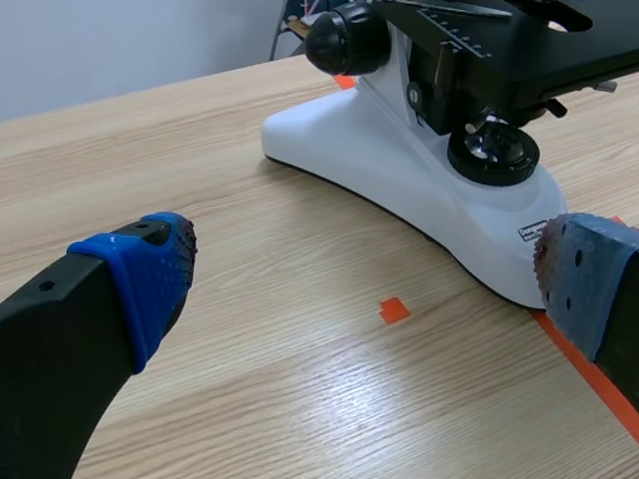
**Is point (397, 146) further away from the camera than point (221, 465)?**
yes

**How far is the microscope @ (472, 119) away from point (25, 208)? Reply in plain English.**
My estimate is 39.0 cm.

**Point (25, 208) is how far from the camera? Reply in plain English.**
Somewhere near 44.4 cm.

**Does point (16, 80) lie farther from the camera than the microscope @ (472, 119)?**
yes

**Is point (548, 47) more than 40 cm from where the picture was taken?**
no

